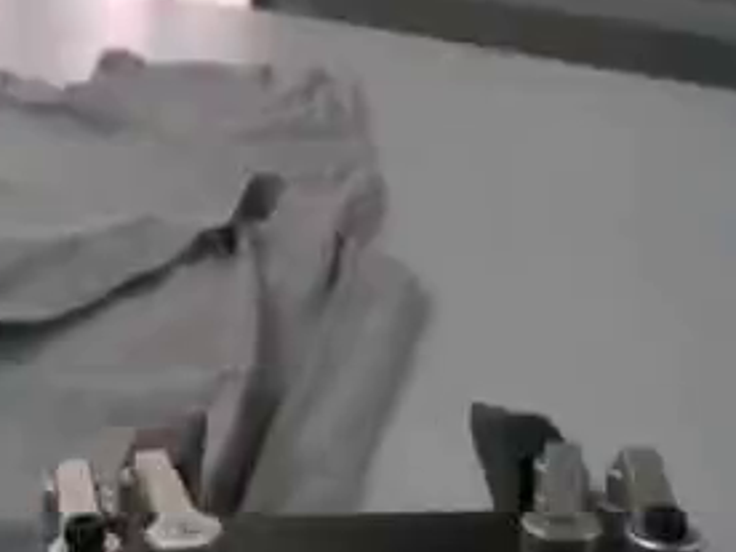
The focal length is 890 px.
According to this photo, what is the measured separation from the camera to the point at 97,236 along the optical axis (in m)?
0.40

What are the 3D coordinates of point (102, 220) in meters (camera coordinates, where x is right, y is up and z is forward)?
(-0.127, 0.027, 0.416)

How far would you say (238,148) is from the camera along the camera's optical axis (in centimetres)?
50.9

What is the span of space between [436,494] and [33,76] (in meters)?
0.41

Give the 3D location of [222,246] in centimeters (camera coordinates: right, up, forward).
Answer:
(-6.8, 1.4, 40.7)

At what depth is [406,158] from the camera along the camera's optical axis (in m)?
0.52

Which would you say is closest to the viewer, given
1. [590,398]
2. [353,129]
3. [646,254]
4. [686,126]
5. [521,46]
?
[590,398]

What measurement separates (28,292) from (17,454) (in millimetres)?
94

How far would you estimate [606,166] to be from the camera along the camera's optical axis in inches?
21.49

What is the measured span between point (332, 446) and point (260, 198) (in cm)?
16.8

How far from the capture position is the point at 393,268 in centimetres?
41.6

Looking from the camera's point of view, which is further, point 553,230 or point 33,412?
point 553,230

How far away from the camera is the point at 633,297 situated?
42.3 cm

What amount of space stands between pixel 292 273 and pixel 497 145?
20.9 centimetres

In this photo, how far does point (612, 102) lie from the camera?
2.099ft

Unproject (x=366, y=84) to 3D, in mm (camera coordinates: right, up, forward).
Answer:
(-1, 135, 618)

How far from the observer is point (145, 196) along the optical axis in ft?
1.46

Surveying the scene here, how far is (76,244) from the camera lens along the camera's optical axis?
39.6 cm

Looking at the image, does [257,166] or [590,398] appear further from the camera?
[257,166]

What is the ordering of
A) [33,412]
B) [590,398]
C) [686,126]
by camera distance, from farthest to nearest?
[686,126] > [590,398] > [33,412]

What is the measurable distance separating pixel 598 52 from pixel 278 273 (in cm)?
129.6

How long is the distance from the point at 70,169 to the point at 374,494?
264mm

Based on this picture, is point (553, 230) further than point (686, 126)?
No
